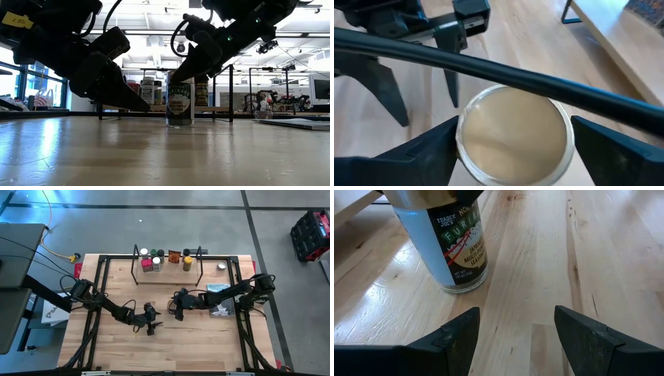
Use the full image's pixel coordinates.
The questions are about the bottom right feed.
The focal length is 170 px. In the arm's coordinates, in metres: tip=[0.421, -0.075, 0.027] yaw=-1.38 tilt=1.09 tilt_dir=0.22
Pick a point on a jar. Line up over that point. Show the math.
Jar: at (455, 247)
Spot straight below the gripper: (515, 338)
Error right in the image ≈ -0.043 m
Error up in the image ≈ 0.047 m
Image right, in the arm's axes = (cos(yaw), sin(yaw)) = (cos(-1.38), sin(-1.38)) = (0.190, -0.982)
Image up, in the arm's axes = (-sin(yaw), cos(yaw)) = (0.982, 0.190)
Move = error right × image right + error up × image up = -0.043 × (0.190, -0.982) + 0.047 × (0.982, 0.190) = (0.038, 0.051) m
New position = tip + move = (0.421, -0.075) + (0.038, 0.051) = (0.459, -0.024) m
Distance to move = √(0.038² + 0.051²) = 0.064 m
Lined up to begin with (within 0.02 m)? 0.064 ≥ 0.02, so no
